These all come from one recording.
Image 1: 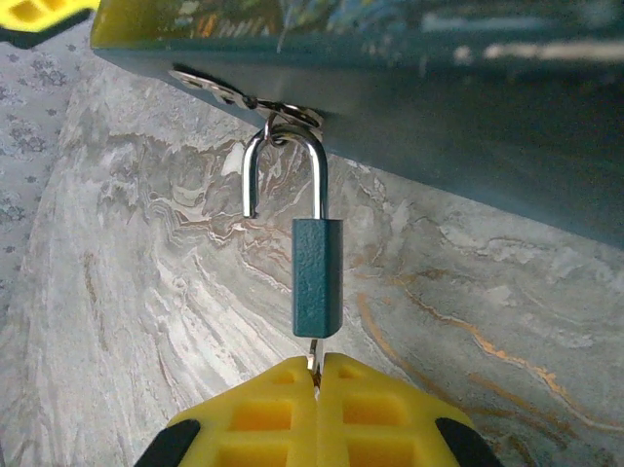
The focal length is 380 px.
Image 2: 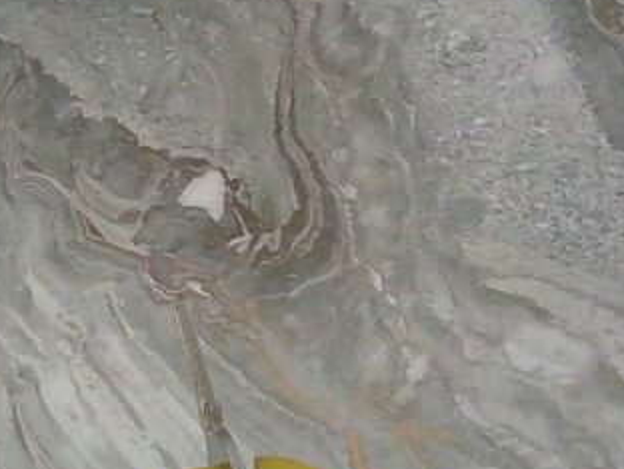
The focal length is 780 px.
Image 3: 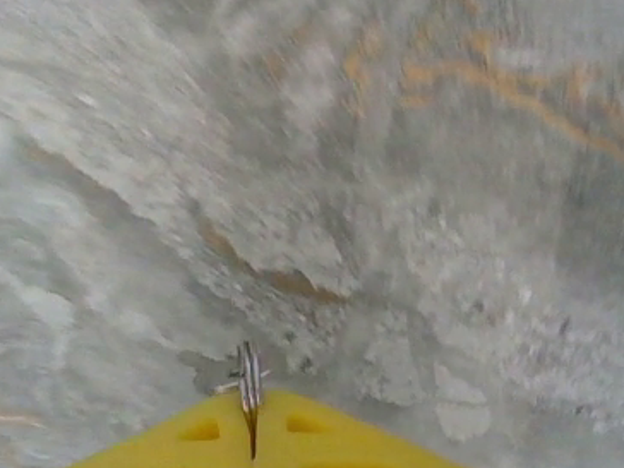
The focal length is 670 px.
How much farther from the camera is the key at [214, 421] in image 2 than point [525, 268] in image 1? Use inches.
6.4in
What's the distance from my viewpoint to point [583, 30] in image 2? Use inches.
10.2in
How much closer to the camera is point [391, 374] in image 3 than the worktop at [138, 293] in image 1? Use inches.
3.5in
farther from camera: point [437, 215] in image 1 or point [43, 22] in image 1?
point [43, 22] in image 1
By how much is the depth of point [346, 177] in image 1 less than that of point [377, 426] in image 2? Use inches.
4.1in
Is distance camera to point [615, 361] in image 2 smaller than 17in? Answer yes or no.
yes
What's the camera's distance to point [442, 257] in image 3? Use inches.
5.8in
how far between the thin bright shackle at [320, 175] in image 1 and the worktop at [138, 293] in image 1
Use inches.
7.7in
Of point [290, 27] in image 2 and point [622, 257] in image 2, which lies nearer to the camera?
point [622, 257] in image 2
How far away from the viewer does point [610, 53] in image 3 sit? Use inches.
5.7in
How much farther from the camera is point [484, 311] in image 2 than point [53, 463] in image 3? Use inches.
3.6in
